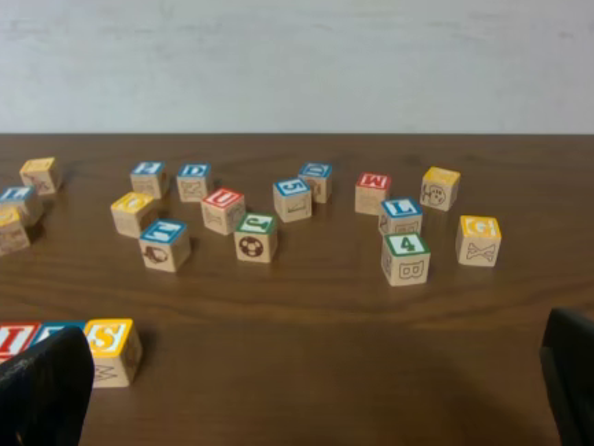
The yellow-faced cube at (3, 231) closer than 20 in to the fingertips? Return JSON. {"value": true}
